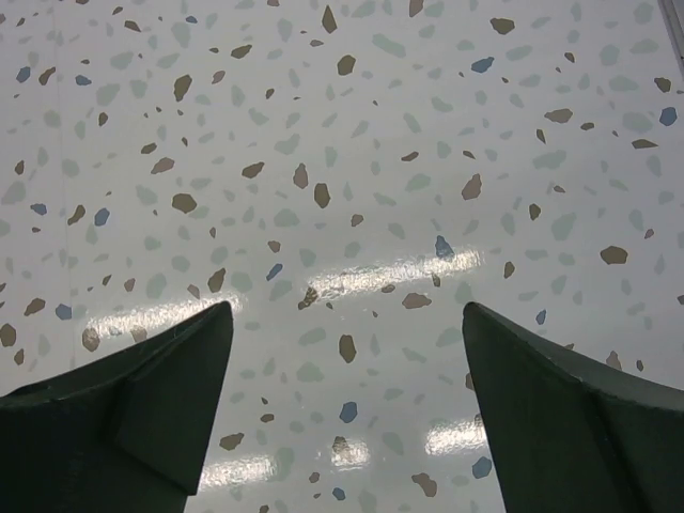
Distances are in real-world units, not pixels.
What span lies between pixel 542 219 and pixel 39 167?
1.358ft

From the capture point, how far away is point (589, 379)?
0.264 feet

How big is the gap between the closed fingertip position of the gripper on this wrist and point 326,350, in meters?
0.170

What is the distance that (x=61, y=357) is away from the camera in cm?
32.7

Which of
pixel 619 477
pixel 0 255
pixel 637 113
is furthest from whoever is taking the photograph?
pixel 0 255

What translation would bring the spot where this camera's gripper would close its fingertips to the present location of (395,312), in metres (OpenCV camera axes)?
(0.035, 0.019, 0.163)

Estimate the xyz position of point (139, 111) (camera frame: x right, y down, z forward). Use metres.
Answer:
(-0.179, -0.129, 0.354)

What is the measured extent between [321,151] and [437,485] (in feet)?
0.861

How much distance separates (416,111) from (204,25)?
201 mm

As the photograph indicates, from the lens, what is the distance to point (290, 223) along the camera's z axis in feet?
1.077

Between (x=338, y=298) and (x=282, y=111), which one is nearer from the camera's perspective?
(x=338, y=298)

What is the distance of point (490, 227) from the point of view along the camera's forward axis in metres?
0.316

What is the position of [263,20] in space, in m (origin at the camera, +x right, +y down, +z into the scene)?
(-0.075, -0.208, 0.357)

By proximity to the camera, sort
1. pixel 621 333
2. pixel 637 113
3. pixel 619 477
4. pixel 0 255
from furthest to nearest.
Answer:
1. pixel 0 255
2. pixel 637 113
3. pixel 621 333
4. pixel 619 477

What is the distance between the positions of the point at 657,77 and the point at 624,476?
1.213 ft

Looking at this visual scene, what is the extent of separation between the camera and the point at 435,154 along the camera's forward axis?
32.7 cm

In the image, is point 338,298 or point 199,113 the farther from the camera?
point 199,113

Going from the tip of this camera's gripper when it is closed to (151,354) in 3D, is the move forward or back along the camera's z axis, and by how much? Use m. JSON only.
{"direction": "back", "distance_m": 0.053}

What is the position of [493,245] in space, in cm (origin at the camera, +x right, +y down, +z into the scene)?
(10.7, -1.3, 31.4)

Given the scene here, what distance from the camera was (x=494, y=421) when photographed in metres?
0.118

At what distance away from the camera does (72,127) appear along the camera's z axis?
35.7 cm

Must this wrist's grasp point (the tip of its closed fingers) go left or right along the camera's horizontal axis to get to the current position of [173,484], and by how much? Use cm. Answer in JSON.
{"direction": "left", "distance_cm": 4.1}

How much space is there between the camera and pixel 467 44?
0.339 m

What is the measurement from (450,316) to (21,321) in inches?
13.33

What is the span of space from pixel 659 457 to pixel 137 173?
14.80 inches

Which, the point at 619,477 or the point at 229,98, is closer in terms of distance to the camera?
the point at 619,477

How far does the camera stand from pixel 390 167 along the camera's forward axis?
32.9cm
